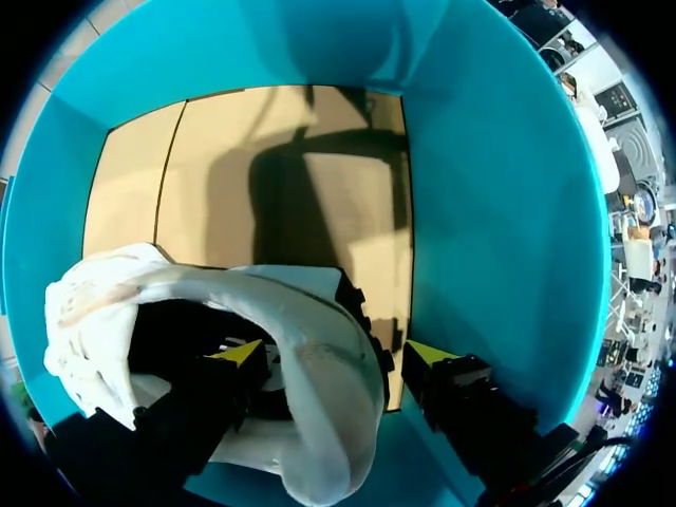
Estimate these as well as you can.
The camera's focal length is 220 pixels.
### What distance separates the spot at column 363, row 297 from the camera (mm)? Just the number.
155

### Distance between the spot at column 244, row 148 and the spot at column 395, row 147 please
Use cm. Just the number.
12.3

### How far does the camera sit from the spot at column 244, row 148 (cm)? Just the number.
15.2

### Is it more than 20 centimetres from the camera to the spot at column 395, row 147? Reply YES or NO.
NO.

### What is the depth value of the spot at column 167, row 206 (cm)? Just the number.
14.5

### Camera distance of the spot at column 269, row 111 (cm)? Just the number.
15.5

